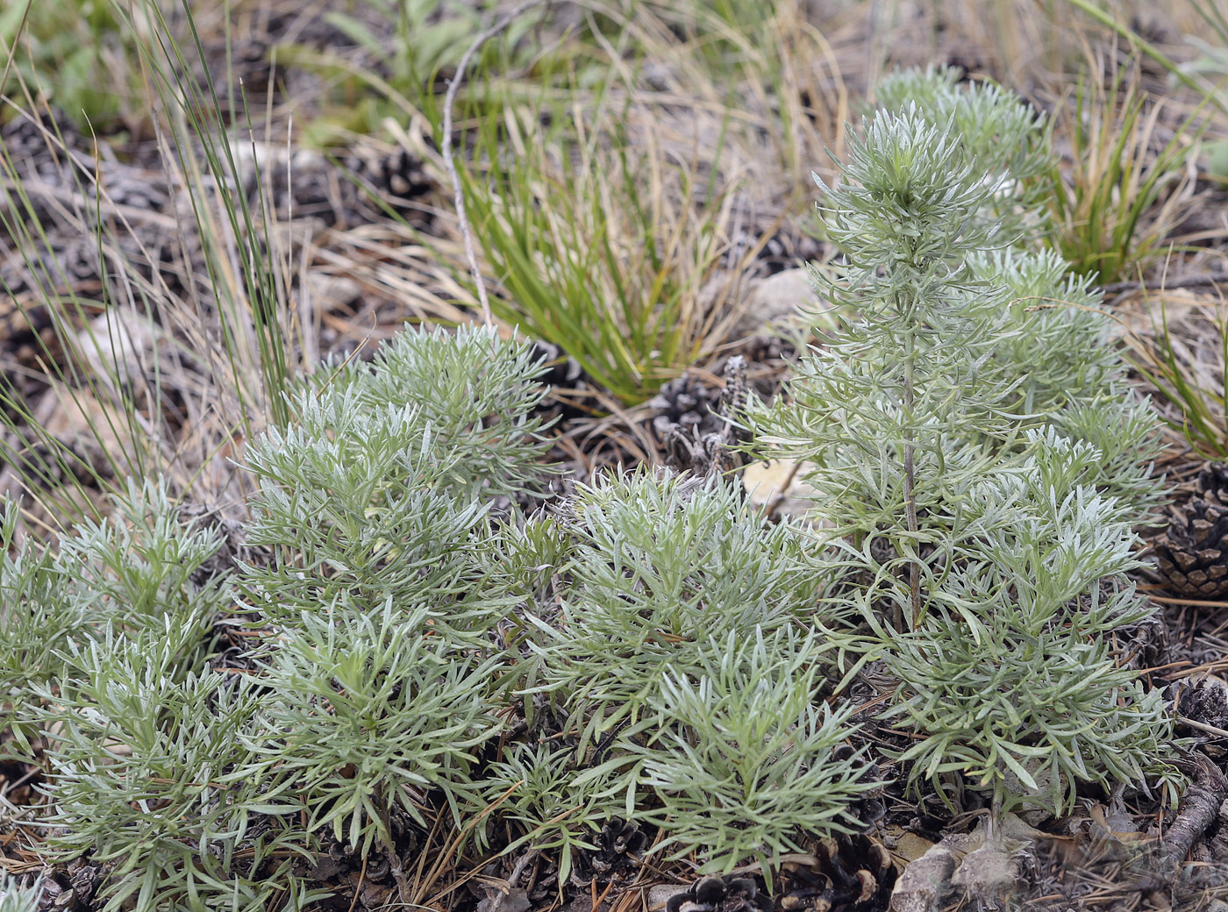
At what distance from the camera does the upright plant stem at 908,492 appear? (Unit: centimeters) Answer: 48 cm
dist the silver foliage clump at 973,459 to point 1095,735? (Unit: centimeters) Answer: 11 cm
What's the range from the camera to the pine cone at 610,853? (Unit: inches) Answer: 20 in
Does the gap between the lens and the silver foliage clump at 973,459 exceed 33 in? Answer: No
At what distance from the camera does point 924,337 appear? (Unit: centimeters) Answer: 47 cm
